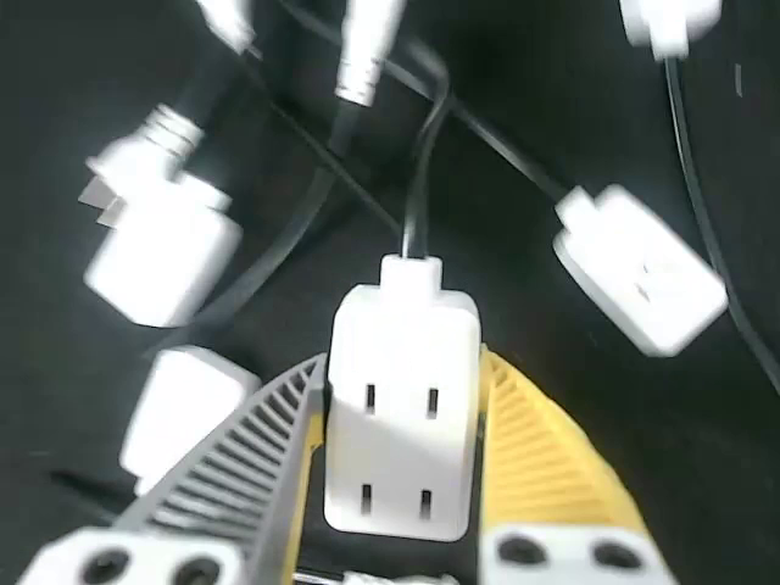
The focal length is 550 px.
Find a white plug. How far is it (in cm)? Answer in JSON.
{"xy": [405, 350], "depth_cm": 12.1}
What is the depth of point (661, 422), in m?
0.200
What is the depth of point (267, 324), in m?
0.221
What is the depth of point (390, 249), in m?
0.218
